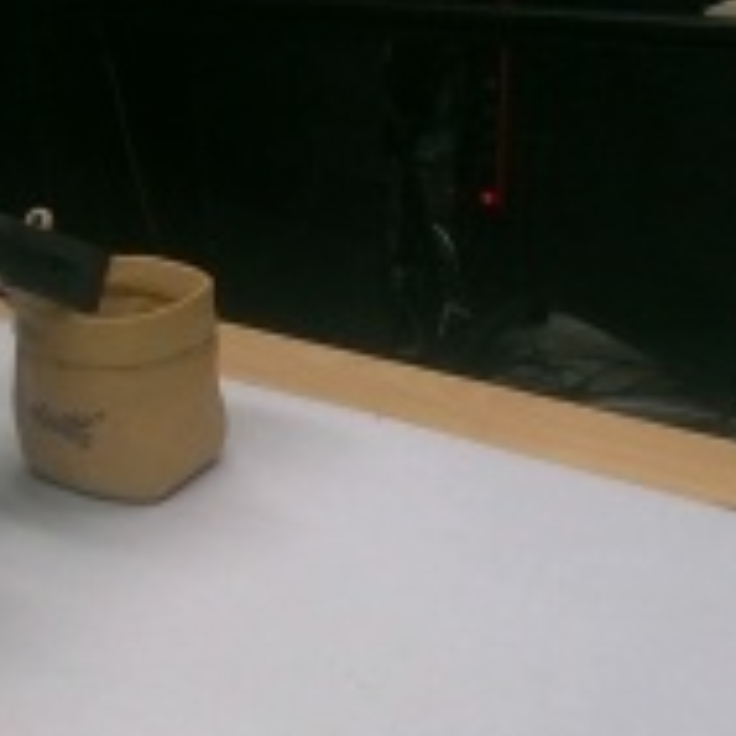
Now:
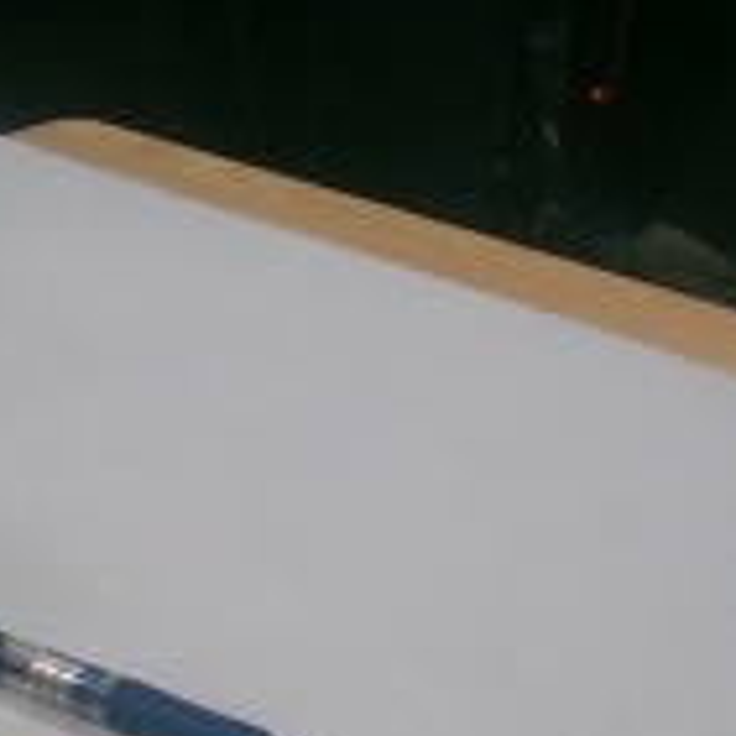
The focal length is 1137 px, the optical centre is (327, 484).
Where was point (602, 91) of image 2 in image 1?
[491, 194]
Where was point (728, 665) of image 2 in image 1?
[526, 720]
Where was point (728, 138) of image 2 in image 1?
[610, 231]
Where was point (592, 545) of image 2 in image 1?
[414, 624]
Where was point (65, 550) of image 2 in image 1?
out of view
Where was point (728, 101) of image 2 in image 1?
[606, 198]
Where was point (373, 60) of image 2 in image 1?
[265, 183]
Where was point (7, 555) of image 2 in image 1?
out of view
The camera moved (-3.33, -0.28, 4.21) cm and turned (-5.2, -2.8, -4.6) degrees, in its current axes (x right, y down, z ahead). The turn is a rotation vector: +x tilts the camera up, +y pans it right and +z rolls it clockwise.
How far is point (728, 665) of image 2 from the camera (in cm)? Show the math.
In image 1: (526, 720)
Lens distortion: small
Without the rotation = (526, 720) rotated by (5.2, 2.8, 4.6) degrees = (565, 633)
Disparity in x = 565 - 728 = -163 px
Pixels from centre = 565 - 327 = 238 px
Depth = (focal length × move right - pixels from centre × move ahead) / disparity = (1137 × (-3.33) - 238 × 4.21) / (-163) = (-3786.21 - 1001.98) / (-163) = -4788.19 / (-163) = 29.4 cm
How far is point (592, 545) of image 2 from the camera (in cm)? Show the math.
In image 1: (414, 624)
Lens distortion: small
Without the rotation = (414, 624) rotated by (5.2, 2.8, 4.6) degrees = (462, 529)
Disparity in x = 462 - 592 = -130 px
Pixels from centre = 462 - 327 = 135 px
Depth = (focal length × move right - pixels from centre × move ahead) / disparity = (1137 × (-3.33) - 135 × 4.21) / (-130) = (-3786.21 - 568.35) / (-130) = -4354.56 / (-130) = 33.5 cm
